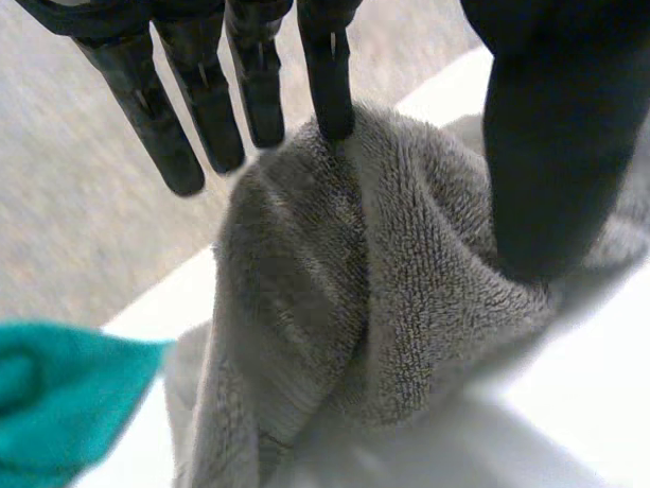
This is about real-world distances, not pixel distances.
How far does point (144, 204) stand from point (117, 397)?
0.394 m

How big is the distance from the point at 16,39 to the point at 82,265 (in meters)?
0.335

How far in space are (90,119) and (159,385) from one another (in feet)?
1.505

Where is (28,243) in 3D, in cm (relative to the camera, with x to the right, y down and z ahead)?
(-44.9, -0.1, 62.8)

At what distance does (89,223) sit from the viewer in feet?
2.161

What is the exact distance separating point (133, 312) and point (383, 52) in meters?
0.673

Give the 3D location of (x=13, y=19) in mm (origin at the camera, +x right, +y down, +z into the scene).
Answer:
(-435, -313, 581)

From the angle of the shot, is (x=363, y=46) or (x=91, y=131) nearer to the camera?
(x=91, y=131)

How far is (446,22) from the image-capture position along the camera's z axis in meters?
0.888

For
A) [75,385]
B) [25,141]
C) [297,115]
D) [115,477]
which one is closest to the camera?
[115,477]

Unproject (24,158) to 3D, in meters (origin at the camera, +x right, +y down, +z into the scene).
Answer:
(-0.441, -0.126, 0.610)

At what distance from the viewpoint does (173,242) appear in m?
0.718

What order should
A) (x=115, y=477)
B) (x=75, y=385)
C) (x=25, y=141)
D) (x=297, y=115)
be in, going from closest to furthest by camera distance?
(x=115, y=477) → (x=75, y=385) → (x=25, y=141) → (x=297, y=115)

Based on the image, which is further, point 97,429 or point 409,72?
point 409,72

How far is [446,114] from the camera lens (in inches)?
23.79

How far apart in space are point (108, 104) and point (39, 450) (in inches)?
20.07

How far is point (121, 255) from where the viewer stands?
686mm

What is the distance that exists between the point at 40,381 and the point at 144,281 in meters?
0.335

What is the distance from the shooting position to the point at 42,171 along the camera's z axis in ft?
2.040

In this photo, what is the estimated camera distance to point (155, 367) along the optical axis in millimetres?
406

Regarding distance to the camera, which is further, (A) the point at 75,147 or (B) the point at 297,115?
(B) the point at 297,115

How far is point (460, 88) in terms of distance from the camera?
68.3 cm

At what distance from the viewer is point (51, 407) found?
1.184ft
